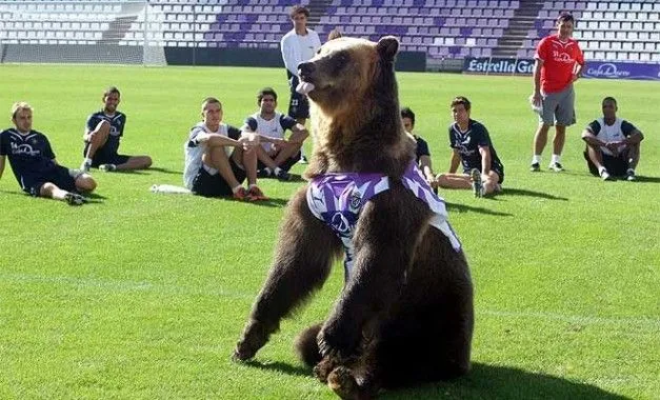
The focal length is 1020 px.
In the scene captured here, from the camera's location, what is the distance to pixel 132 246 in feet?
27.9

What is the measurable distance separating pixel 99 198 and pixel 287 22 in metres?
48.1

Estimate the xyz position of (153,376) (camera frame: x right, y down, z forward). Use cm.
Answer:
(-88, 87, 505)

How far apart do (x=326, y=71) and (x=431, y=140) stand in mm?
13991

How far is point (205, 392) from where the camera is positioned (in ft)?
16.0

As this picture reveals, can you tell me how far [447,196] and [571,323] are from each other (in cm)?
540

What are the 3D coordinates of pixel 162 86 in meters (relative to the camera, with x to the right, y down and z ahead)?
(-5.41, -3.66, 32.94)

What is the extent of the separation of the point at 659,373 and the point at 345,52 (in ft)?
7.90

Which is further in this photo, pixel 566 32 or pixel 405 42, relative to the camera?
pixel 405 42

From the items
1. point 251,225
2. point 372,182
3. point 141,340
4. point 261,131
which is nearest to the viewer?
point 372,182

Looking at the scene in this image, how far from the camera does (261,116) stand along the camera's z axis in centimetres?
1323

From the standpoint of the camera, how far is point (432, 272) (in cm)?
488

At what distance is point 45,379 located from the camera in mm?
4957

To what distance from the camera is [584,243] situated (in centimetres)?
915

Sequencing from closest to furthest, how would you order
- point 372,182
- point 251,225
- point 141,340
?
point 372,182 < point 141,340 < point 251,225

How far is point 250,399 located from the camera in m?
4.80

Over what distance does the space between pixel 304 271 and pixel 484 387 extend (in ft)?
3.46

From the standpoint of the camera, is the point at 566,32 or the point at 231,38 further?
the point at 231,38

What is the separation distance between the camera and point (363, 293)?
449 cm

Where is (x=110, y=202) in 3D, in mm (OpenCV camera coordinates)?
(-2341, 28, 10844)

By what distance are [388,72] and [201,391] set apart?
1758 millimetres

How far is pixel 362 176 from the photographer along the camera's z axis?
464 cm

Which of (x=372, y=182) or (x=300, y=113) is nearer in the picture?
(x=372, y=182)
